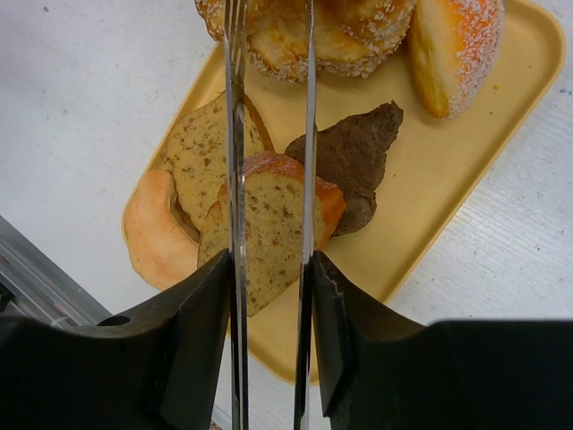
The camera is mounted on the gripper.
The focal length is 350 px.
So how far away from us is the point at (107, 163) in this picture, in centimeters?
about 32.7 cm
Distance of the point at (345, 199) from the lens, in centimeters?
about 21.1 cm
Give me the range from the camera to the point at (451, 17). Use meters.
about 0.187 m
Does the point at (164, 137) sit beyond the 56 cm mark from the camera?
nope
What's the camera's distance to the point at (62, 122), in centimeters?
about 34.2 cm
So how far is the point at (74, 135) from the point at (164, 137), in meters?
about 0.114 m
